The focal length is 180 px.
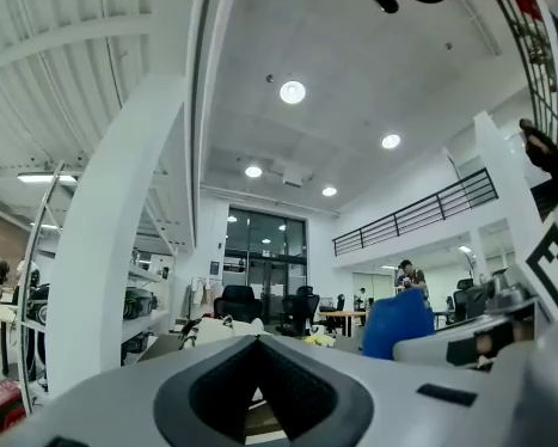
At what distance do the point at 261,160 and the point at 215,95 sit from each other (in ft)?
8.95

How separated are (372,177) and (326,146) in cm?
236.3

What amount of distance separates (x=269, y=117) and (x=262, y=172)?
194.6cm

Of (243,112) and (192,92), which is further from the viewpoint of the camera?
(243,112)

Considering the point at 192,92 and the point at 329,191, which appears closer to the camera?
the point at 192,92

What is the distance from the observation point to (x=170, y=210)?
3273mm

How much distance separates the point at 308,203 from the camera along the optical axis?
27.152 feet

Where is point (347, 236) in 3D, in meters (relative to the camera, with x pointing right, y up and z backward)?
(2.771, -0.470, -7.188)

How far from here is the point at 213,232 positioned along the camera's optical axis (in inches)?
236.56

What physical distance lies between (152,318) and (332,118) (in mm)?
6073

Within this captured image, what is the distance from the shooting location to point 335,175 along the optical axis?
6.89 metres

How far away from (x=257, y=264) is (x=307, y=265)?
202.4 centimetres

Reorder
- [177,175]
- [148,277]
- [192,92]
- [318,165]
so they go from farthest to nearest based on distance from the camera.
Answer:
[318,165] > [177,175] > [192,92] > [148,277]

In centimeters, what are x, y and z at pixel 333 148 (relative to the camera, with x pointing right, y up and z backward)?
(185.8, 251.3, -589.0)

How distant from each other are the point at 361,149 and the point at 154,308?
22.711 ft

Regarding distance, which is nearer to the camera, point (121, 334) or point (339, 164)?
point (121, 334)

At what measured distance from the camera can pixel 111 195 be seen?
1.726 ft

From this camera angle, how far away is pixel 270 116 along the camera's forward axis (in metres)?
4.94

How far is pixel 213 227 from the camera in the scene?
19.946ft

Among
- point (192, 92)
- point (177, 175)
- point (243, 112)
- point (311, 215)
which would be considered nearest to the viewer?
point (192, 92)

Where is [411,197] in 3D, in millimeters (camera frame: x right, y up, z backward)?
(4109, 877, -5067)

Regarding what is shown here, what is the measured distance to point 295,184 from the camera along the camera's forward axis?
602.2 cm

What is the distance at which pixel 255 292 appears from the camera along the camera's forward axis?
6.07 m
